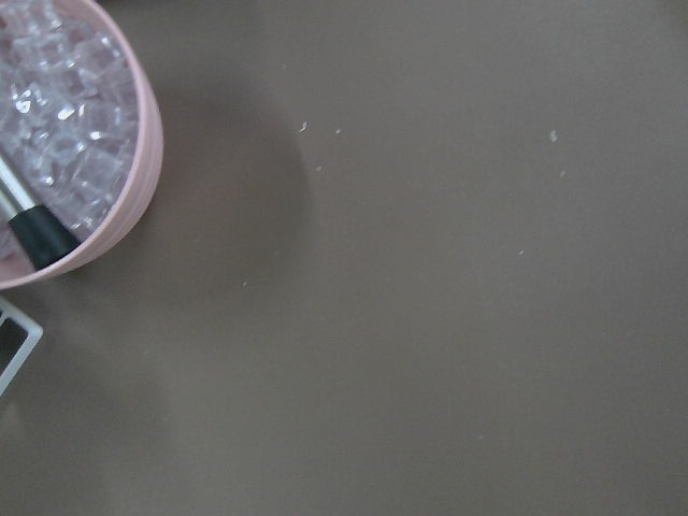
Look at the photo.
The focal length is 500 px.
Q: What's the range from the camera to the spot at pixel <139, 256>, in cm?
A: 37.4 cm, roughly.
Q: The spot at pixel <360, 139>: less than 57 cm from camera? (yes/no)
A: yes
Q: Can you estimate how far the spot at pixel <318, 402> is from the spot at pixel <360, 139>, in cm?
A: About 19.5 cm apart.
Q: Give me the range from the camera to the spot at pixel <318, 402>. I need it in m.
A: It's about 0.361 m away.
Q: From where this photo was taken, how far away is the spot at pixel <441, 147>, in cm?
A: Looks like 36.8 cm.
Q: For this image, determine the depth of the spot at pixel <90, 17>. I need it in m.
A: Roughly 0.305 m.
